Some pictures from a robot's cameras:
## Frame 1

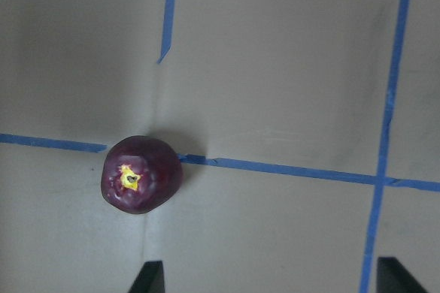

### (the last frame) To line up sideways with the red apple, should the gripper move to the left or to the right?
Left

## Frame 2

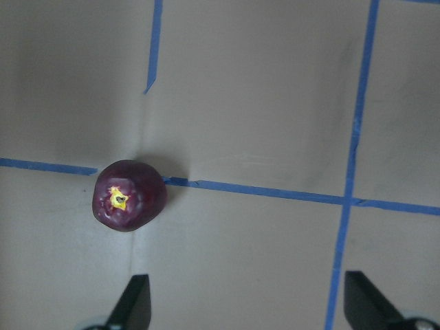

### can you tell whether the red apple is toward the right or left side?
Left

